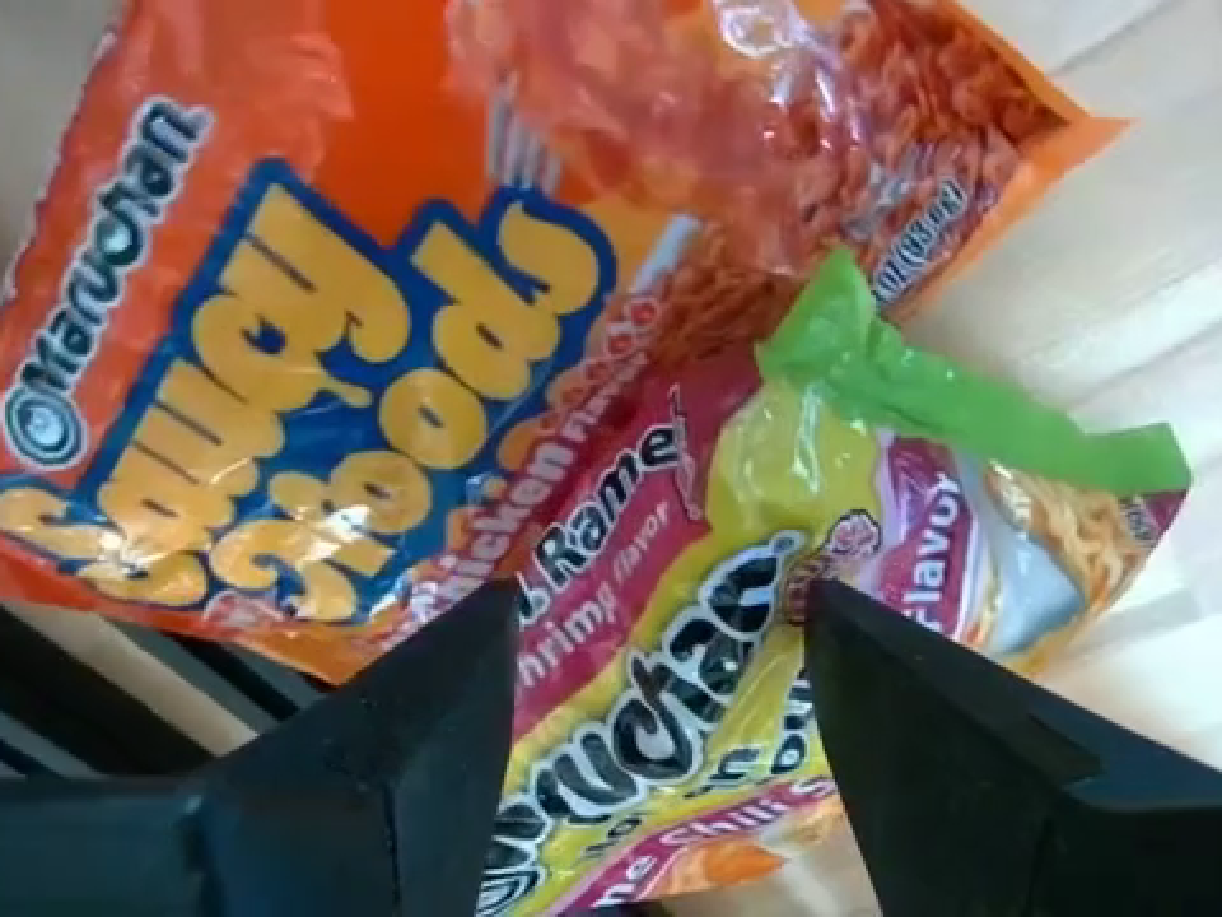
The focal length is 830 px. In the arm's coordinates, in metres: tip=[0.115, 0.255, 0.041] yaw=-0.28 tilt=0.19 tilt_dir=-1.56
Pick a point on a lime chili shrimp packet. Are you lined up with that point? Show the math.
Lime chili shrimp packet: at (815, 459)
Where the gripper would land: (659, 610)
Offset right in the picture ≈ 0.017 m
Offset up in the picture ≈ 0.023 m
Picture right, in the arm's axes = (cos(yaw), sin(yaw)) = (cos(-0.28), sin(-0.28)) = (0.961, -0.276)
Picture up, in the arm's axes = (-sin(yaw), cos(yaw)) = (0.276, 0.961)
Move = offset right · picture right + offset up · picture up = 0.017 · (0.961, -0.276) + 0.023 · (0.276, 0.961) = (0.023, 0.017) m
New position = tip + move = (0.115, 0.255) + (0.023, 0.017) = (0.138, 0.272) m
Distance to move = √(0.023² + 0.017²) = 0.029 m
Lined up (within 0.02 m)? 0.029 ≥ 0.02, so no
